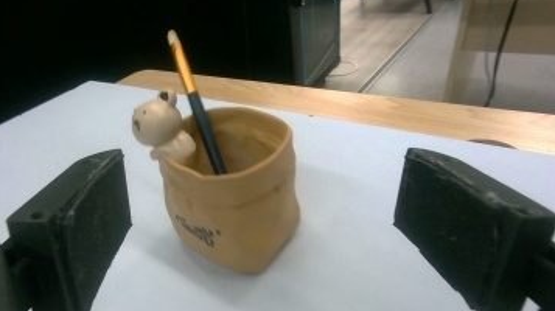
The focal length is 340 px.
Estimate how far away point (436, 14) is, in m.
2.639
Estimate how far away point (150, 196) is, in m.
0.283
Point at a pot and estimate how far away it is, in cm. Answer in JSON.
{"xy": [233, 204], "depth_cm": 16.9}
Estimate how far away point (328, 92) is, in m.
0.422
